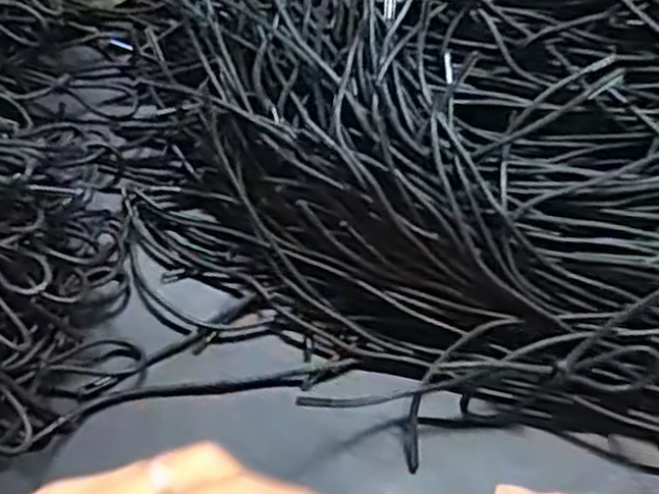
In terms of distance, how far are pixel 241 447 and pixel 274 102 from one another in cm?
13.8

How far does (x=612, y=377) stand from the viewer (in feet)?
1.058

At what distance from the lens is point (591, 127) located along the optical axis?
369mm

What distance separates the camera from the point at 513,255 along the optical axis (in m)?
0.315

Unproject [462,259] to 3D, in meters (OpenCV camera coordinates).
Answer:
(0.048, 0.004, 0.312)

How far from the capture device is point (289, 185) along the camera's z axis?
1.067ft

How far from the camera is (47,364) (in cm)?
29.5

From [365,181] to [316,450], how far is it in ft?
0.341

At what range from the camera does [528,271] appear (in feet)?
1.042

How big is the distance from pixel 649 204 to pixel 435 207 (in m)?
0.086

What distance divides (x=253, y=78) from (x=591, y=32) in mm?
150

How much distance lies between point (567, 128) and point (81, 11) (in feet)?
0.759

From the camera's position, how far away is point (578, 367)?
0.314 metres

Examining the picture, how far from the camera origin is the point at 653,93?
36.6cm

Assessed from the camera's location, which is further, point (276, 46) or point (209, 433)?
point (276, 46)

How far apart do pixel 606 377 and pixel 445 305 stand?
0.209ft

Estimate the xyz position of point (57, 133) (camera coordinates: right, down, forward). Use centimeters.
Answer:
(-12.0, -5.0, 34.4)

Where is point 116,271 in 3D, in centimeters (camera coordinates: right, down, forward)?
(-8.6, 1.0, 32.0)

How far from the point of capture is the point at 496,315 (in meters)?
0.319
